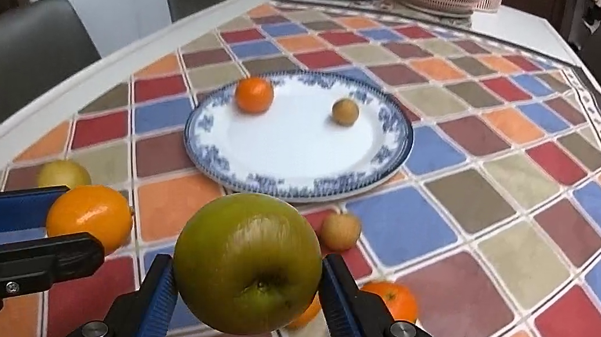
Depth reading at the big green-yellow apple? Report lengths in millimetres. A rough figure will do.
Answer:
96 millimeters
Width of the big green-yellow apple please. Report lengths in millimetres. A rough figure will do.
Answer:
46 millimeters
